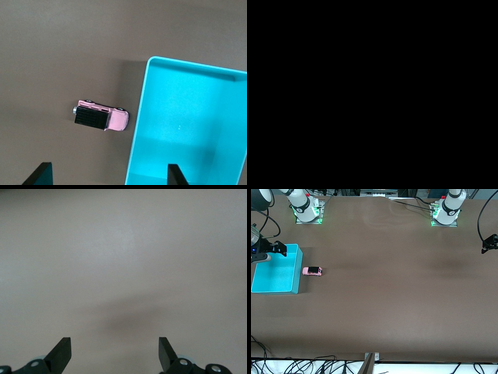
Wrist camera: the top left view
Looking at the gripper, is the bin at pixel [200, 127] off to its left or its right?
right
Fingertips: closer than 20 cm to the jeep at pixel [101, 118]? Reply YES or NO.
NO
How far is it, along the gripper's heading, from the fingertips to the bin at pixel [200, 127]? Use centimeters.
32.5 cm
